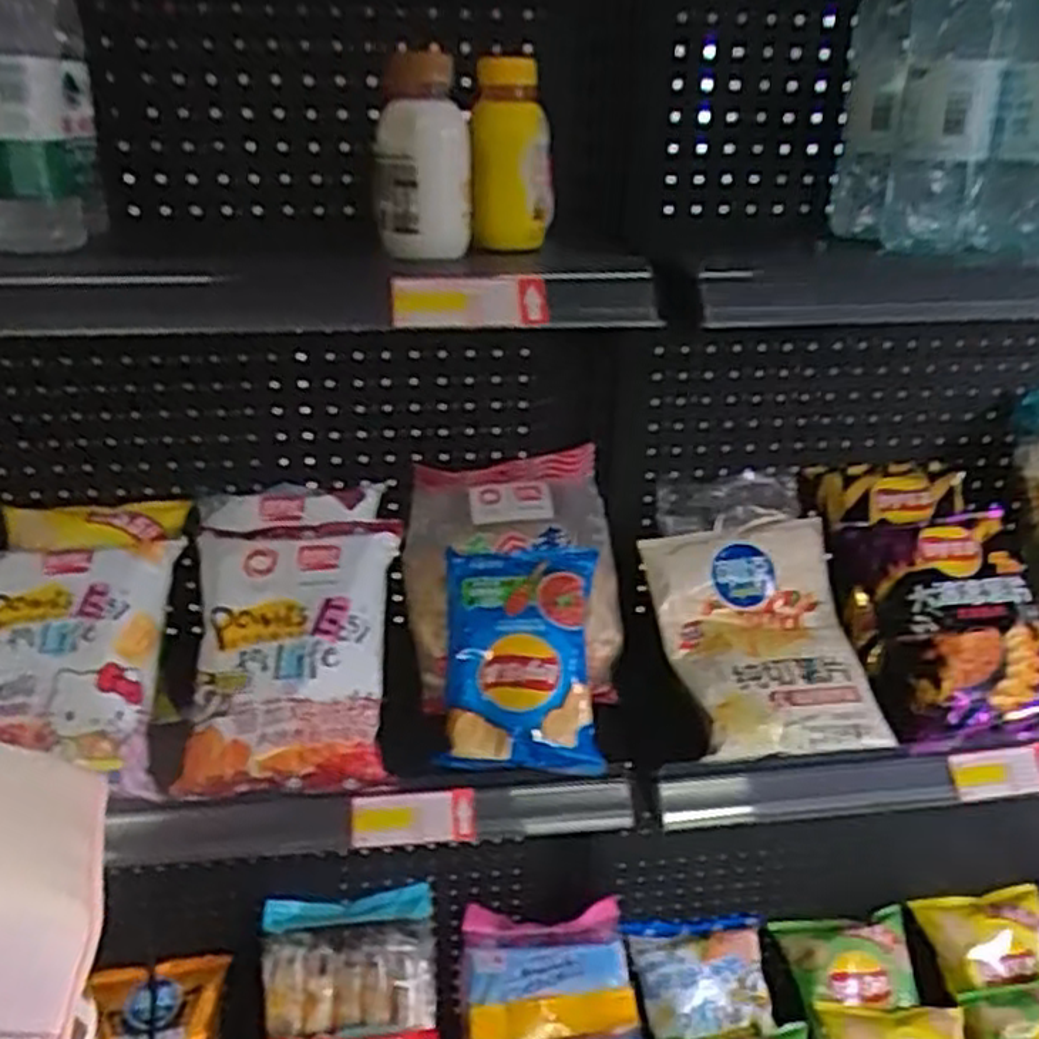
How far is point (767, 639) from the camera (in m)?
0.83
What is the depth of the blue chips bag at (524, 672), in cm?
80.8
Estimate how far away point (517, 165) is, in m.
0.64
